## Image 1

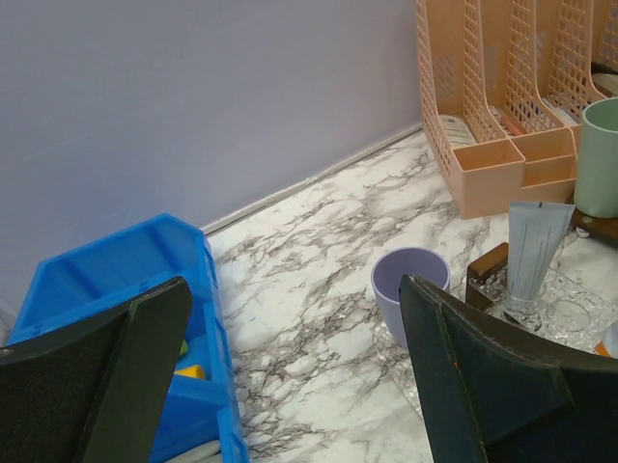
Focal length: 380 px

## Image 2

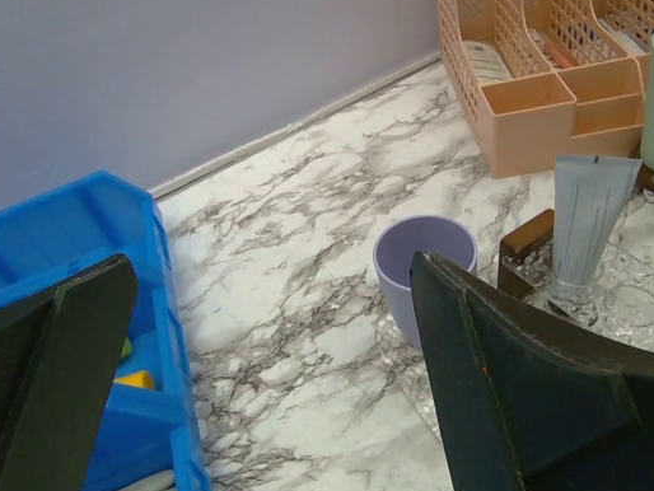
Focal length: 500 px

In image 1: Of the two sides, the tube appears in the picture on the right.
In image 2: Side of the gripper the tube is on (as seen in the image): right
